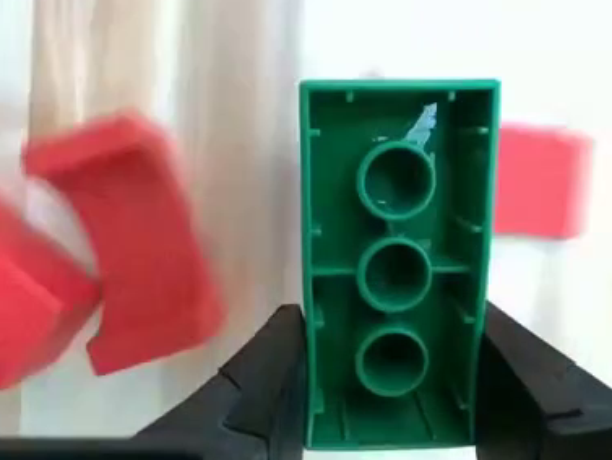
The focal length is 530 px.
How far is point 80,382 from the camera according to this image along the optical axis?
16.1 cm

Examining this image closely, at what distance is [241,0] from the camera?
15.8 cm

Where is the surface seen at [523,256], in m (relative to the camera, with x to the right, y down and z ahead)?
(0.065, 0.008, 0.157)

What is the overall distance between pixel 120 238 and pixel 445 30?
0.110m

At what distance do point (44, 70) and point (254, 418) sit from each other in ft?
0.458

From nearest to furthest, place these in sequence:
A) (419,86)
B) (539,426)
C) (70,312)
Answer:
1. (539,426)
2. (419,86)
3. (70,312)

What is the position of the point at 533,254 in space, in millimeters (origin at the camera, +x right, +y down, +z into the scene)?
(68, 7, 157)

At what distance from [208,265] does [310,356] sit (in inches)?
2.93

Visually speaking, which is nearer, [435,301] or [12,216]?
[435,301]

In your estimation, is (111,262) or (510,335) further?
(111,262)

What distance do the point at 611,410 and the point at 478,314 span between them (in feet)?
0.086

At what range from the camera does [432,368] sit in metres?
0.098

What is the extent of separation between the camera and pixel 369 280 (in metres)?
0.093

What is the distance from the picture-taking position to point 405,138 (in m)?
0.091

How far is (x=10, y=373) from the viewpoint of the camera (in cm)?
13.2

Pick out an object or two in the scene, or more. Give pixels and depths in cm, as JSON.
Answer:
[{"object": "green block", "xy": [400, 264], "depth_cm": 9.3}]

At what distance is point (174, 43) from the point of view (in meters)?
0.158

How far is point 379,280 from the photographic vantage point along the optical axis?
9.4 cm
